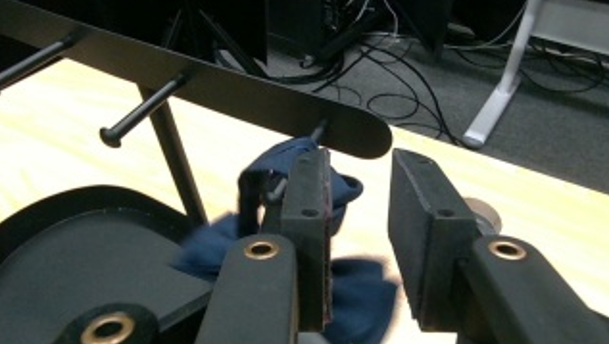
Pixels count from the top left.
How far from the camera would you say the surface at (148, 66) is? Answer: Along the camera's viewing axis, the surface at (148, 66) is 18.4 centimetres out.
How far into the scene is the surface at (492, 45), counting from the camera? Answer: Measured from the camera, the surface at (492, 45) is 175.1 centimetres away.
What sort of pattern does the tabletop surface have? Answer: It has a pale, light wood-grain look.
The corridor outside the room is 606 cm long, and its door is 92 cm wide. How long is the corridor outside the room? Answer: 606 cm
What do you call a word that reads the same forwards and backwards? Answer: A palindrome
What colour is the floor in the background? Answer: The floor is dark grey.
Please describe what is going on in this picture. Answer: A black two-fingered gripper is reaching towards a piece of dark blue fabric hanging from a peg on a black rack. The rack stands on a light wooden table with a dark tray at its base. Behind the table, loose cables lie on a carpeted floor near the leg of another piece of furniture.
